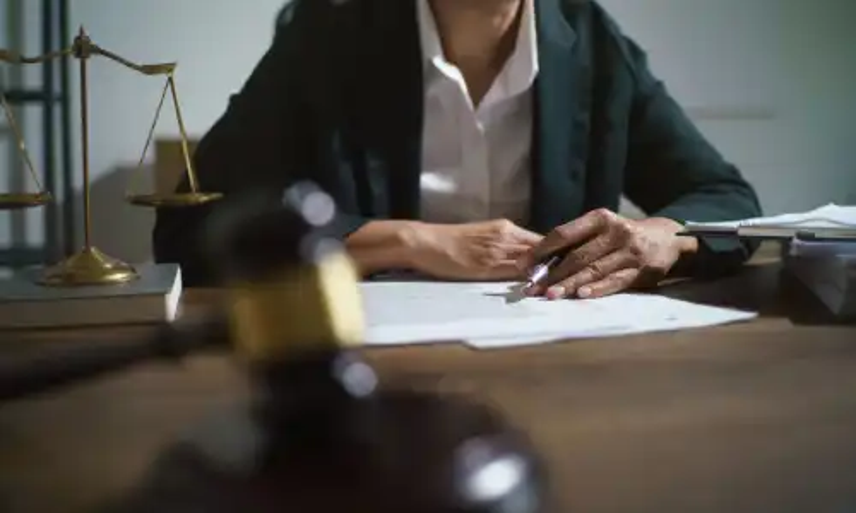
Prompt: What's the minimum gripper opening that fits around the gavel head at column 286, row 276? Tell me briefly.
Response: I'd estimate 2.4 inches.

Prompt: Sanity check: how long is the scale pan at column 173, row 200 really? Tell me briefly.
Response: Around 3.1 inches, longest side.

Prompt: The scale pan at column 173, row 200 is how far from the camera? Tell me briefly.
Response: 46.7 inches from the camera.

